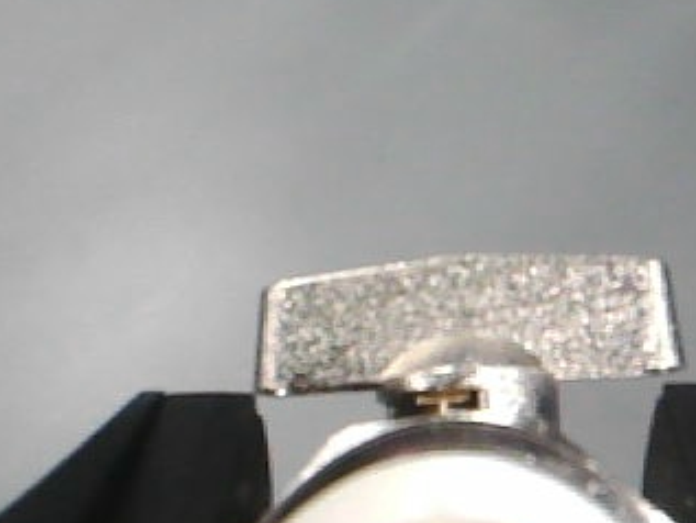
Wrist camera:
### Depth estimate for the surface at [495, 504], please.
9.8 cm.

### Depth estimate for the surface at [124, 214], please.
135.1 cm.

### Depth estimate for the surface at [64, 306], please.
130.8 cm.

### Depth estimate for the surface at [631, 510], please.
9.6 cm.

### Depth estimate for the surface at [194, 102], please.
141.0 cm.

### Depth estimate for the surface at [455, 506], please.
9.8 cm.

